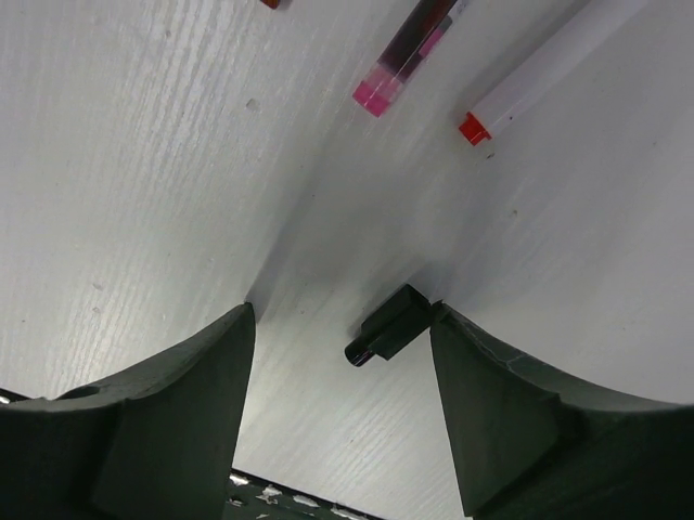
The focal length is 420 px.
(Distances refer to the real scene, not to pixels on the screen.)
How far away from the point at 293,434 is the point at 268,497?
44mm

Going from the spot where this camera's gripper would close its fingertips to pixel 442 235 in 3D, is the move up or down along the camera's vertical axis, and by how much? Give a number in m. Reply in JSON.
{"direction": "up", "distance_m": 0.025}

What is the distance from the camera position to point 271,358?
6.34 inches

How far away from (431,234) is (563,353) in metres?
0.074

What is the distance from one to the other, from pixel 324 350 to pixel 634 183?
0.116m

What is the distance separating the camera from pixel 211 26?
10.8 centimetres

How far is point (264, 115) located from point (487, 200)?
71 millimetres

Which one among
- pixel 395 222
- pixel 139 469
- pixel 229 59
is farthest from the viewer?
pixel 395 222

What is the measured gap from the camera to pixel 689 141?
0.121 m

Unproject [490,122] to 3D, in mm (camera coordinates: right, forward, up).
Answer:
(39, 114, 37)

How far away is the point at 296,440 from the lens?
183 millimetres

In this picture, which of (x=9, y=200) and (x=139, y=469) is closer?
(x=139, y=469)

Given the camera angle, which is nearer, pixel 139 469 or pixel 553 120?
pixel 139 469

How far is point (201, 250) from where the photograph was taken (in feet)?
0.457

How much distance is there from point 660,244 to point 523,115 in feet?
0.219

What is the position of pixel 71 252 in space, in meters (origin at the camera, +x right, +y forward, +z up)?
(-0.092, 0.140, 0.003)

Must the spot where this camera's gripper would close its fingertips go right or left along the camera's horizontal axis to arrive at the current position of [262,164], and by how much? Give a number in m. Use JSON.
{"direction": "left", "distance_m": 0.023}

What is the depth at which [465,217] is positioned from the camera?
133 millimetres

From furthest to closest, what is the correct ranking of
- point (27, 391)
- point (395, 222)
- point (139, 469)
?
point (27, 391), point (395, 222), point (139, 469)

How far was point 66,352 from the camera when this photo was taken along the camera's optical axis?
16.0 cm

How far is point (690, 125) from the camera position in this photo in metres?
0.119

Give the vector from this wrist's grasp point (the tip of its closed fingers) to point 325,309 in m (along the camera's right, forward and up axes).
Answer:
(-0.006, 0.001, 0.000)

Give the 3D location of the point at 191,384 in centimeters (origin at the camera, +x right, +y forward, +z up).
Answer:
(-3.3, 8.8, -2.6)

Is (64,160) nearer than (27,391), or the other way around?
(64,160)

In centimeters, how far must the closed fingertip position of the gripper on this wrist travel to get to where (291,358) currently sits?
3.0

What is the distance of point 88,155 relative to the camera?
4.89 inches

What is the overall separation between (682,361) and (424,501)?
0.127 metres
